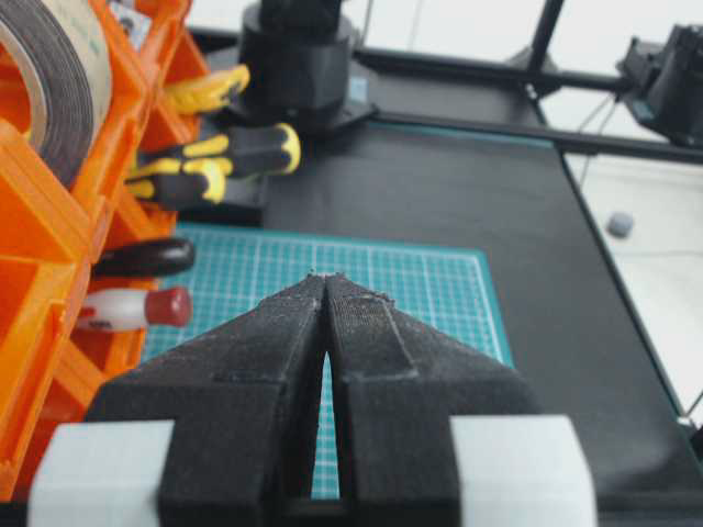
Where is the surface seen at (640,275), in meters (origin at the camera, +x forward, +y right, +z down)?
(1.813, 0.787, 0.041)

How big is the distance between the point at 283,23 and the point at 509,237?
1.023ft

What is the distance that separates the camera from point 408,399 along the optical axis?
0.076m

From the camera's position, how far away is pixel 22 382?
18.2 cm

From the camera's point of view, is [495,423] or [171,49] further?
[171,49]

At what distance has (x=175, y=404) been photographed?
76 millimetres

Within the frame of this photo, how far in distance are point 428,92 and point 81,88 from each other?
26.77 inches

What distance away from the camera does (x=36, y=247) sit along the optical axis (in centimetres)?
20.7

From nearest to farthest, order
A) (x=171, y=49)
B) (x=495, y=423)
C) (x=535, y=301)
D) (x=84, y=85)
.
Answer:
(x=495, y=423)
(x=84, y=85)
(x=171, y=49)
(x=535, y=301)

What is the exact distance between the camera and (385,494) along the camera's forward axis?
6.5 cm

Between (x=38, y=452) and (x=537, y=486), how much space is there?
276 millimetres

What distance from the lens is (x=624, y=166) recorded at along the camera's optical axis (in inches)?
88.27

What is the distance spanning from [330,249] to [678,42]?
20.56 inches

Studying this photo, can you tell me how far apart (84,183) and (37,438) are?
0.395ft

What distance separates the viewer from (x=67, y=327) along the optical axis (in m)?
0.208

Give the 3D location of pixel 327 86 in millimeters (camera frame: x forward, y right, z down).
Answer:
(736, -11, -183)

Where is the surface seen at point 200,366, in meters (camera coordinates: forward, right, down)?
(0.089, -0.017, 0.014)

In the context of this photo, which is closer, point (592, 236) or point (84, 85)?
point (84, 85)

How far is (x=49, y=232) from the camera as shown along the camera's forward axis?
20.4cm

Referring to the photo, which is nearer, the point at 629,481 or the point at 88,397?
the point at 88,397

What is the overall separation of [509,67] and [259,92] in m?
0.361

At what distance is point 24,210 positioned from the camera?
198 mm

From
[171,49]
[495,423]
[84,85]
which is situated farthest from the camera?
[171,49]
